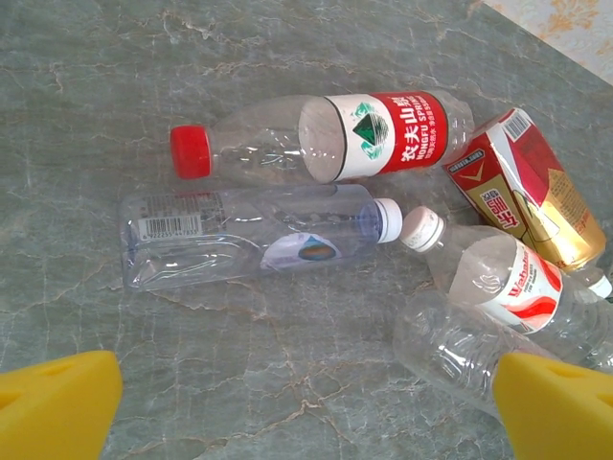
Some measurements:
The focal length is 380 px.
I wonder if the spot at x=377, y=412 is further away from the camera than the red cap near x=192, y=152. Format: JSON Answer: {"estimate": true}
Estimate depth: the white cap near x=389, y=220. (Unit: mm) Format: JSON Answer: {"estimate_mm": 261}
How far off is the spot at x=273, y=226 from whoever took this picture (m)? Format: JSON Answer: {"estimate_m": 0.221}
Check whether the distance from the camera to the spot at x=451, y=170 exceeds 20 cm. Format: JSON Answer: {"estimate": true}
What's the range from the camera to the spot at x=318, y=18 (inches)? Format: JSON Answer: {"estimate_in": 13.2}
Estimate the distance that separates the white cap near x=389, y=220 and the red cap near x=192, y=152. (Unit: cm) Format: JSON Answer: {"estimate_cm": 13.7}
